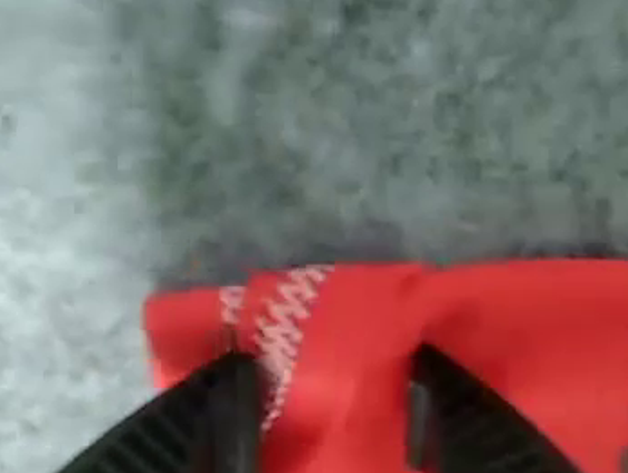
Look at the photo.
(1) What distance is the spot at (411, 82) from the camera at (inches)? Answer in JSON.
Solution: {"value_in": 4.1}
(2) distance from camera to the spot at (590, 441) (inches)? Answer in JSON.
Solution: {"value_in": 4.9}
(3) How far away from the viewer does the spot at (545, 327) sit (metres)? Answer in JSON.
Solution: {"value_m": 0.119}
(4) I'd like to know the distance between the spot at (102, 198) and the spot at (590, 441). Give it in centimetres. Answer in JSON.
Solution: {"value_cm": 8.1}
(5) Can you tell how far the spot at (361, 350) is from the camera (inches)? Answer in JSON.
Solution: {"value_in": 4.6}
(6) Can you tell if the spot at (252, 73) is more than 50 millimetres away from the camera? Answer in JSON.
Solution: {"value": true}
